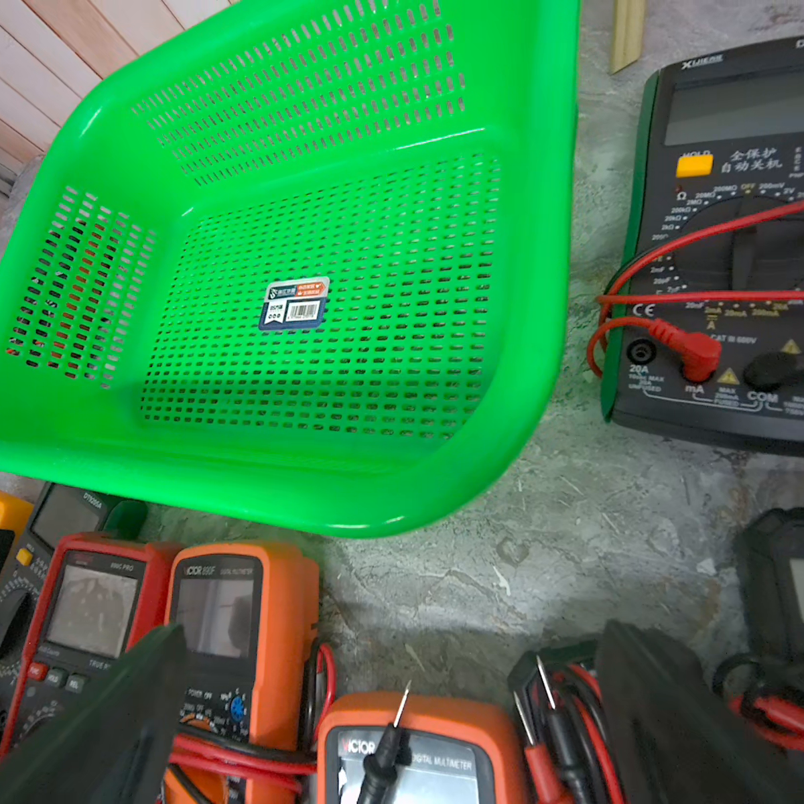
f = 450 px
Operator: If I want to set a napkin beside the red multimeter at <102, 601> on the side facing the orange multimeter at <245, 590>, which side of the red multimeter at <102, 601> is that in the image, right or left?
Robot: right
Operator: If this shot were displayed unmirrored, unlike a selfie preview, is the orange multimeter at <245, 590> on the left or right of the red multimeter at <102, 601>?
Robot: right
